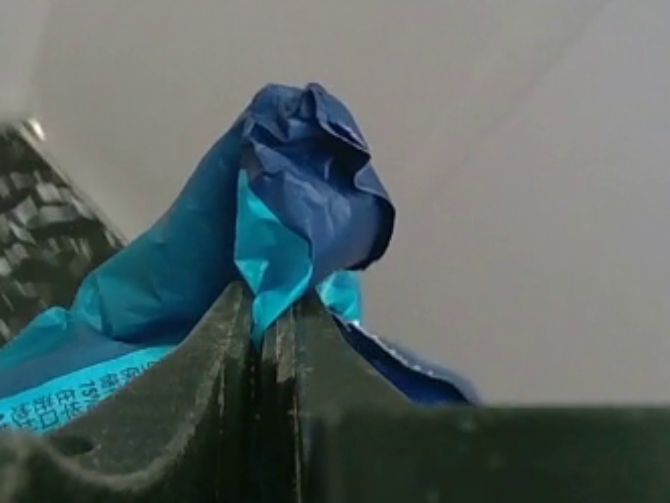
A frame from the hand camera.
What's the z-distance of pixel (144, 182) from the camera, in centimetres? Maybe 75.0 centimetres.
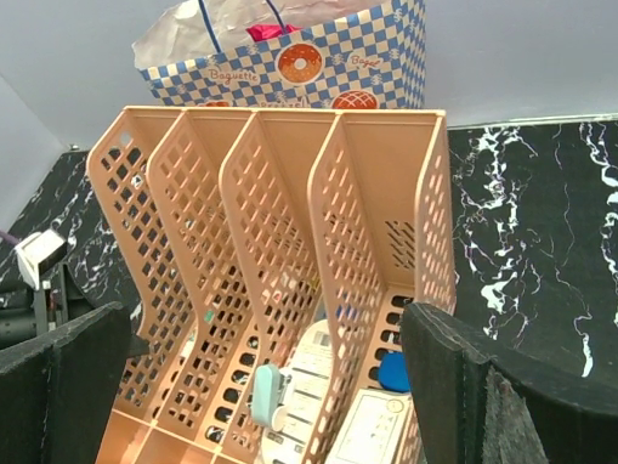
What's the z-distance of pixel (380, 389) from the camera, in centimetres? Maybe 48.8 centimetres.
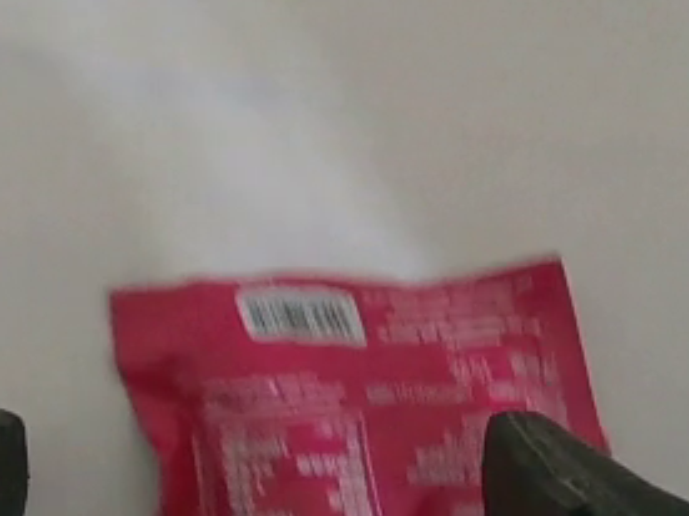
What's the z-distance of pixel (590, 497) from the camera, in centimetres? Maybe 10.4 centimetres.
